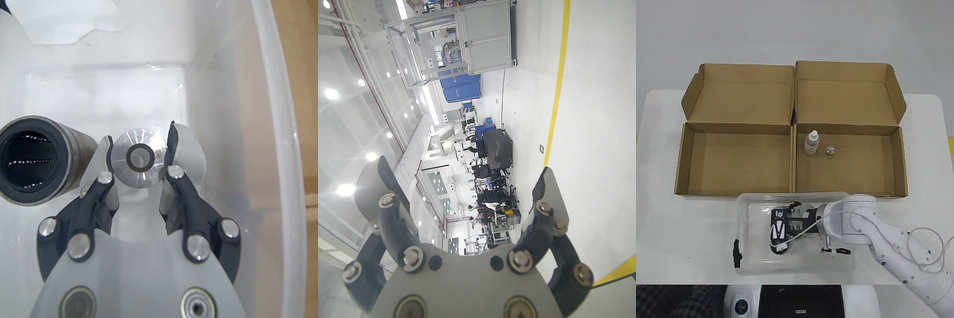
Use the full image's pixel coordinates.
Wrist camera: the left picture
Query: Tell me if the small silver sleeve near (153, 149) would slide into a 18 millimetres opening without touching the sides.
Result: no
Query: Which sits in front relative to the camera, the larger linear bearing near (71, 153) or the small silver sleeve near (153, 149)?
Result: That would be the larger linear bearing.
Query: Can you measure the small silver sleeve near (153, 149) to the larger linear bearing near (71, 153) in millimeters?
Result: Roughly 50 millimetres.
